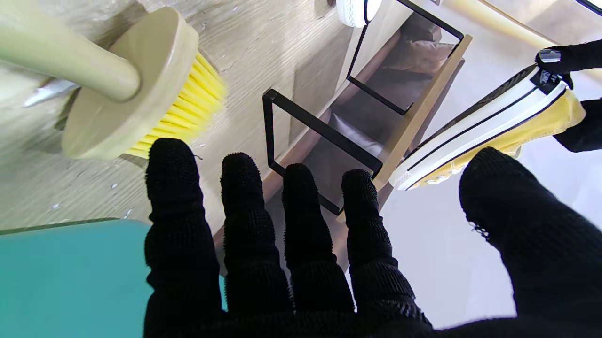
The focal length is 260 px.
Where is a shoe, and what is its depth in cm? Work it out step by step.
Position in the image: (360, 15)
Opposite edges: (337, 13), (375, 13)
Span in pixels = 375 − 337 = 38 px
Actual span ≈ 4.3 cm
Depth = focal length × actual span ÷ span in pixels = 260 × 4.3 ÷ 38 = 29.4 cm
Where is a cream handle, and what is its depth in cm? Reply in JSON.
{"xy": [43, 47], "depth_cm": 8.0}
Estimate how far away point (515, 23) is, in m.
0.806
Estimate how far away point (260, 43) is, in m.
0.229
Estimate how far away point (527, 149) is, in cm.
56.6
